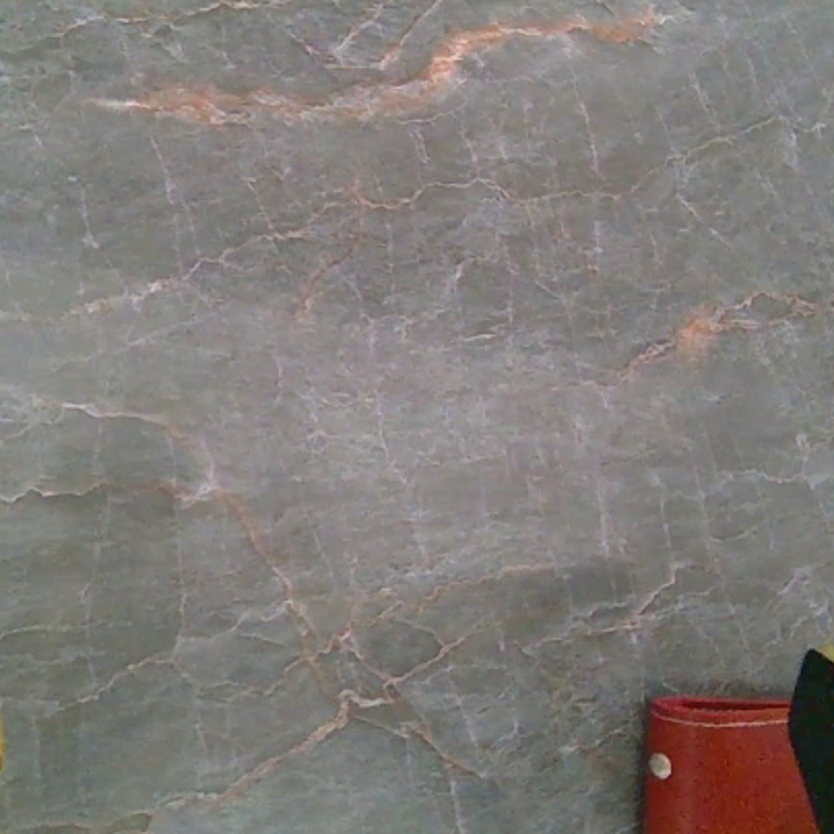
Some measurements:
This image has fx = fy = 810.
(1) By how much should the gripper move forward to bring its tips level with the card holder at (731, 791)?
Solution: Around 8.3 cm forward.
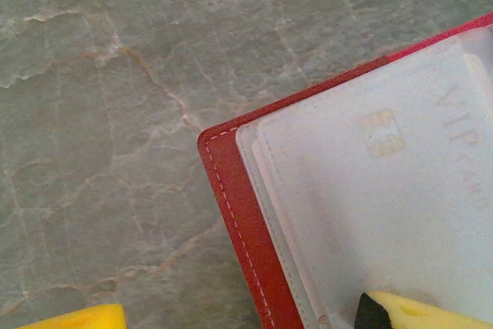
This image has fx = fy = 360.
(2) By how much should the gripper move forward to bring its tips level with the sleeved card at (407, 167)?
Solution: Around 1.3 cm forward.
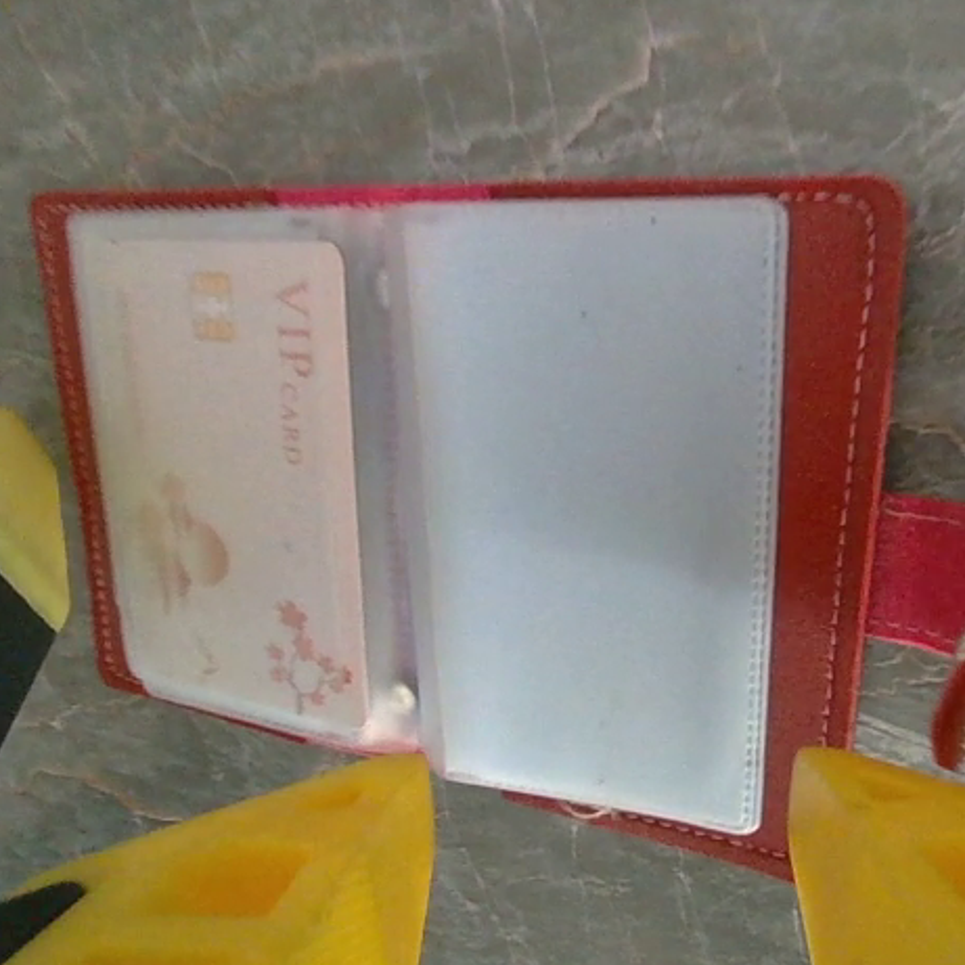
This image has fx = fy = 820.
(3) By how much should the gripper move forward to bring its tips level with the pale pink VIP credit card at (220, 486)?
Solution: Around 6.5 cm forward.
